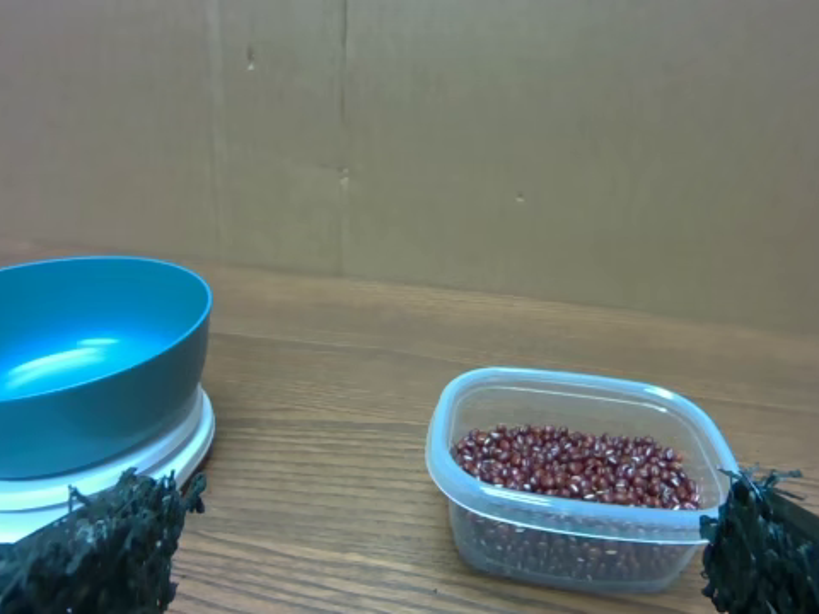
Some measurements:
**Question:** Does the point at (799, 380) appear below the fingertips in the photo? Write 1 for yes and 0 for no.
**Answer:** 0

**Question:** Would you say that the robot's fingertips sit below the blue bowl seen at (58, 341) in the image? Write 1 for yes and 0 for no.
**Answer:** 1

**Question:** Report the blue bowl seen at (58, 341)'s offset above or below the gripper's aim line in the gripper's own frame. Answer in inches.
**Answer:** down by 4.2 inches

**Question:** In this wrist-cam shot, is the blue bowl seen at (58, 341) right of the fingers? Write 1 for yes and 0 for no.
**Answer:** 0

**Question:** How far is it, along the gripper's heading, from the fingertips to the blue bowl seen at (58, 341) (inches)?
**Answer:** 10.1 inches

